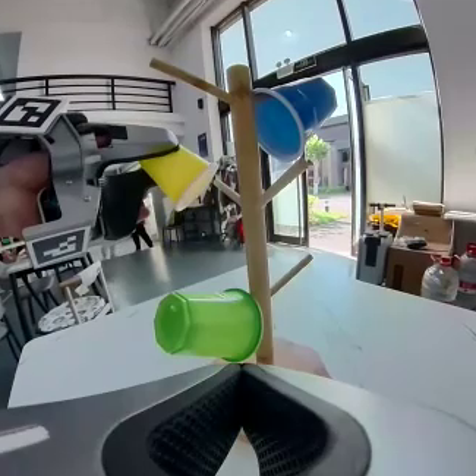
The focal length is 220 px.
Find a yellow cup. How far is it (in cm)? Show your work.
Location: (179, 173)
Edges: (159, 188), (201, 158)
Apparent span = sqrt((201 - 159)^2 + (188 - 158)^2) = 52 px
Physical span ≈ 5.6 cm
Depth = focal length * physical span / apparent span = 220 * 5.6 / 52 = 23.7 cm
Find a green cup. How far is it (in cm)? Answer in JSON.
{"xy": [207, 324], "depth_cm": 16.6}
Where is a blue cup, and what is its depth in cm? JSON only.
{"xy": [292, 114], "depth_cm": 16.4}
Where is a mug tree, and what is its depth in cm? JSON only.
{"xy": [248, 211], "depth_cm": 19.5}
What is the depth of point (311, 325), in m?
0.372
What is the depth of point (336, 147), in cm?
269.3
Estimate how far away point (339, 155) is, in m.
2.709
